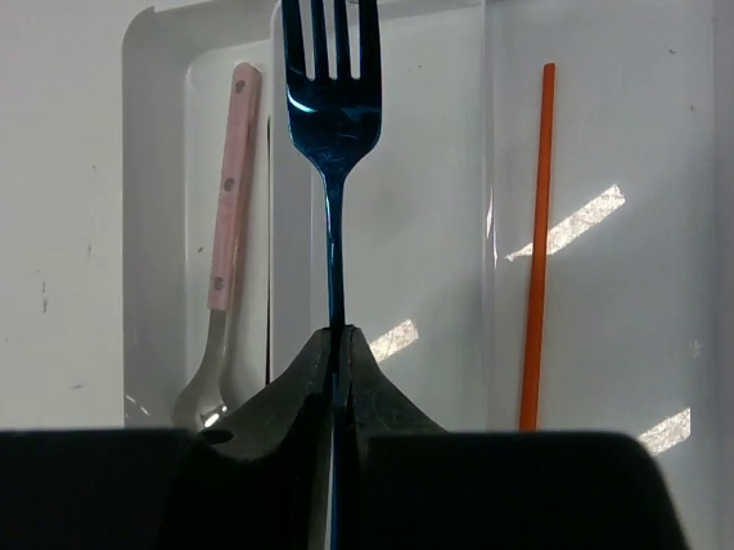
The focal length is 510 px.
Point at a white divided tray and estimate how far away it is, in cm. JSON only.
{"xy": [651, 348], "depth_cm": 18.9}
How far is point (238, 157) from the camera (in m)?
0.239
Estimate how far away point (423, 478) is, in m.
0.032
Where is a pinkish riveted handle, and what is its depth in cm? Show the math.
Position in the image: (239, 147)
Endpoints: (220, 310), (249, 64)
Size in the image = √((249 - 220)² + (310 - 64)²) = 248 px
Real size ≈ 11.7 cm
Distance = focal length · real size / size in the image = 510 · 11.7 / 248 = 24.1 cm
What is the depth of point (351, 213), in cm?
22.7
